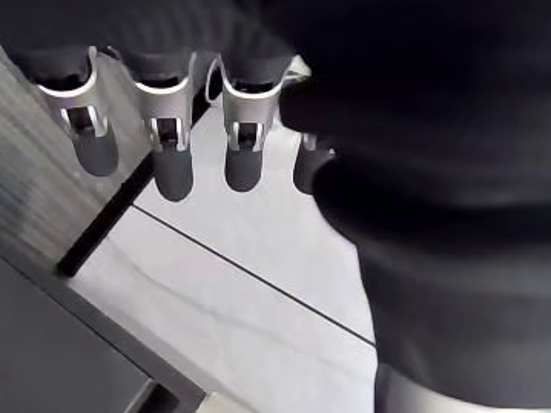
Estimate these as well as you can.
### What's the depth to pixel (461, 347) (m)? Return JSON.
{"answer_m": 0.063}

### Now determine: pixel (518, 146) or pixel (195, 26), which is farther from the camera? Return JSON.
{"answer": "pixel (195, 26)"}

### Pixel (111, 376) is how far from the camera (m)? Return JSON.
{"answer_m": 0.330}

